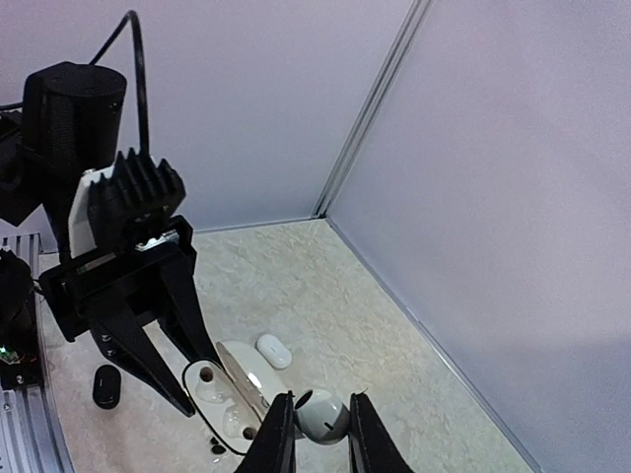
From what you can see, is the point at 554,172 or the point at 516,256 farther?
the point at 516,256

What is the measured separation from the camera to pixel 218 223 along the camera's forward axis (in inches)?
30.90

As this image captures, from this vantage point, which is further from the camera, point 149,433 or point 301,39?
point 301,39

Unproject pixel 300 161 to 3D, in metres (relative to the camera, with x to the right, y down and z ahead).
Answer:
(-0.040, -0.179, 0.802)

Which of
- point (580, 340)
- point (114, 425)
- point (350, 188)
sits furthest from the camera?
point (350, 188)

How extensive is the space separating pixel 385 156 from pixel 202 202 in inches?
17.35

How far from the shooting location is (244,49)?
52.3 cm

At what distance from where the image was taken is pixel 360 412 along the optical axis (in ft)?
0.26

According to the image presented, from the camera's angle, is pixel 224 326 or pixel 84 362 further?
pixel 224 326

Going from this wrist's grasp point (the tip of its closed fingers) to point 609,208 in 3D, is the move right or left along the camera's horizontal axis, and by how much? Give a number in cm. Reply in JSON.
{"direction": "right", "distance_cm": 49.8}

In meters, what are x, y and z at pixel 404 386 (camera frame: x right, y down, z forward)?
(0.168, 0.290, 0.584)

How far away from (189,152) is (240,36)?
23.9cm

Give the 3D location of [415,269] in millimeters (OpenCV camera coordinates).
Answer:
(228, 80, 755)

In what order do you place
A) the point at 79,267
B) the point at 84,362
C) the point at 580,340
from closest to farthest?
the point at 79,267
the point at 84,362
the point at 580,340

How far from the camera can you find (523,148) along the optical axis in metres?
0.53

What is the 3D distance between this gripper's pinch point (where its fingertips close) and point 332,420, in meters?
0.01

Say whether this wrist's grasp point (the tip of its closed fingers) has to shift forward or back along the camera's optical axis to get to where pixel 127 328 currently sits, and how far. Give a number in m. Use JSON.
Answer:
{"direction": "forward", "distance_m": 0.055}

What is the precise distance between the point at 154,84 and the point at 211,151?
0.19m

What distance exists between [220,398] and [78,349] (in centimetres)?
41.7

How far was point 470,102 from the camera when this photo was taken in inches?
23.60

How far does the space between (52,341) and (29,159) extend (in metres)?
0.36

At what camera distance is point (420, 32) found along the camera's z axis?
65.3cm

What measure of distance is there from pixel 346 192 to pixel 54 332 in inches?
29.44

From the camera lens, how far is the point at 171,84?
49.1cm

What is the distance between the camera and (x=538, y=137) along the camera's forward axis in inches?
19.93

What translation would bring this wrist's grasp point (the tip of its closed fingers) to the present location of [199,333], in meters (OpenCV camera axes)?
(-0.065, 0.001, 0.076)

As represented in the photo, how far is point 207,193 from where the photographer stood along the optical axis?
2.307 feet
